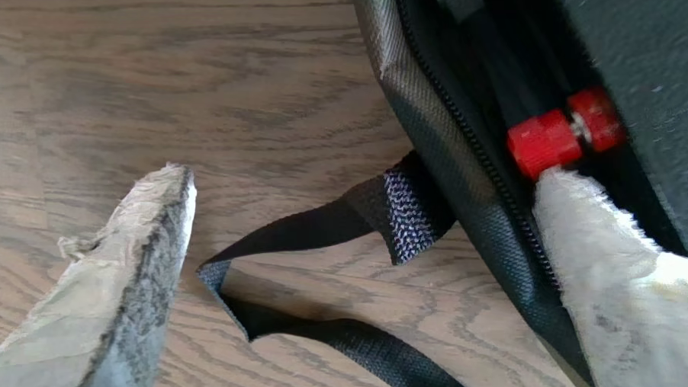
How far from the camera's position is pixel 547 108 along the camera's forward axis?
0.117m

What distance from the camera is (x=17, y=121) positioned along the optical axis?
0.308 meters

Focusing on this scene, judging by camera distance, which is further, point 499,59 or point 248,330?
point 248,330

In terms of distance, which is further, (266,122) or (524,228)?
(266,122)

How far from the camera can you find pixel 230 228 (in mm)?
292

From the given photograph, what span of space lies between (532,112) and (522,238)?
31 mm

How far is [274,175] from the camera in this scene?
0.914ft

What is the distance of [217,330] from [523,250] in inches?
9.35

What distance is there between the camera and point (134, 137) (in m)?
0.292

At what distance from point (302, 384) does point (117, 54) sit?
228 millimetres

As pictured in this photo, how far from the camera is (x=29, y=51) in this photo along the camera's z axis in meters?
0.295

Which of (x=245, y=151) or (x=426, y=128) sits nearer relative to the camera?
(x=426, y=128)

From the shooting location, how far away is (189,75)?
27.6 centimetres

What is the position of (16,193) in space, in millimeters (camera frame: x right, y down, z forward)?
(-221, 0, 321)

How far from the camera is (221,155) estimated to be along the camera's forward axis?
0.283 m

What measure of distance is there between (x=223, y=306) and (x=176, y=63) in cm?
14.7

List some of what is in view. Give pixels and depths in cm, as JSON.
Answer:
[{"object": "red knob", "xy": [561, 135], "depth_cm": 11.1}]

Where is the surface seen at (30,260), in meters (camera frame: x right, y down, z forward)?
(-0.219, 0.047, 0.332)
